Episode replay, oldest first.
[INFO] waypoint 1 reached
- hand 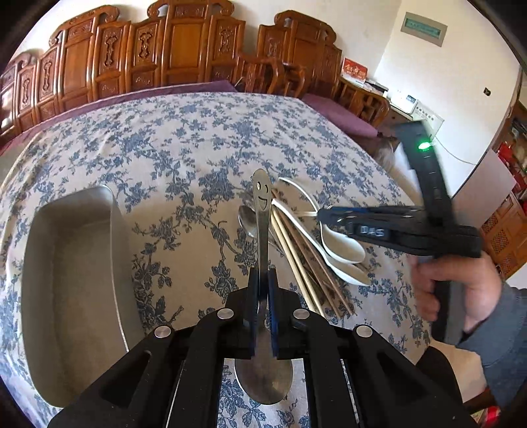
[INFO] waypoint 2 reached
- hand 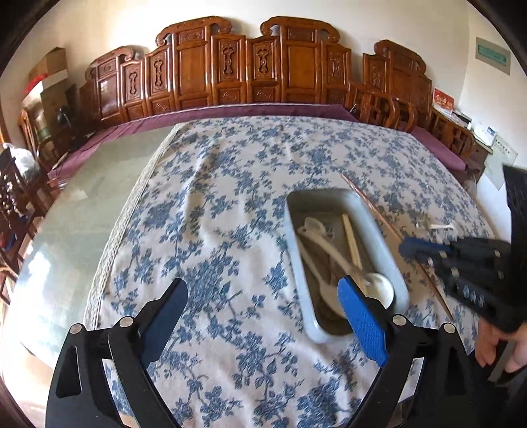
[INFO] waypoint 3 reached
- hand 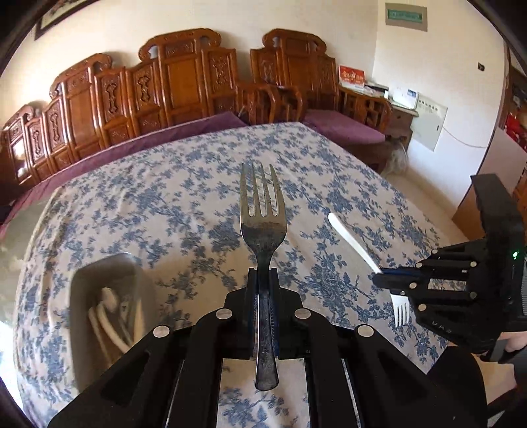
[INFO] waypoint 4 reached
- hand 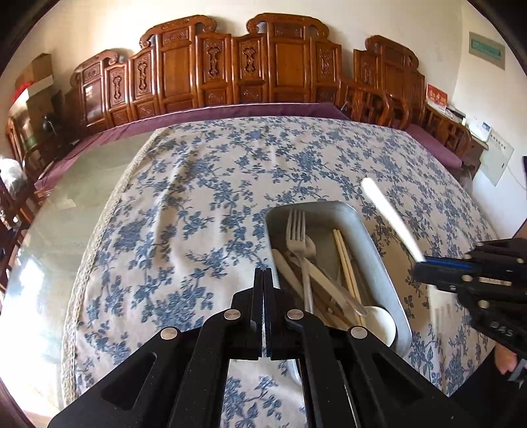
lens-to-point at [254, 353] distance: 6.7 cm.
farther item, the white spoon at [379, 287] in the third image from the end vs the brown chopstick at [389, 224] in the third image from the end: The brown chopstick.
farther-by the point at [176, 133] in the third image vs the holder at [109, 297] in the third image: 73.4 cm.
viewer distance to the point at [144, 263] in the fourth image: 24.6 cm.
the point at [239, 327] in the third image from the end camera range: 21.7 cm.
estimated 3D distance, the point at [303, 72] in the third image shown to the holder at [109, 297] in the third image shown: 161.0 cm.
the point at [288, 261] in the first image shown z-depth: 21.3 cm.
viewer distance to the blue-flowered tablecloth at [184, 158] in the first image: 29.8 cm.
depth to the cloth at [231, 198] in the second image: 36.3 cm.
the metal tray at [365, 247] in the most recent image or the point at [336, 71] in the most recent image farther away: The point at [336, 71] in the most recent image.
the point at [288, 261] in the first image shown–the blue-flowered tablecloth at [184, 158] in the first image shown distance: 22.9 cm.
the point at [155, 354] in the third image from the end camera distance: 6.6 cm.
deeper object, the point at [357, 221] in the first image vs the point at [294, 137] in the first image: The point at [294, 137] in the first image.
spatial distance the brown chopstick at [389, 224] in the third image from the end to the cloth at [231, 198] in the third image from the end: 29.8 cm.
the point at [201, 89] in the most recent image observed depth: 101.4 cm.
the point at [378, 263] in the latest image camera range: 20.0 cm.
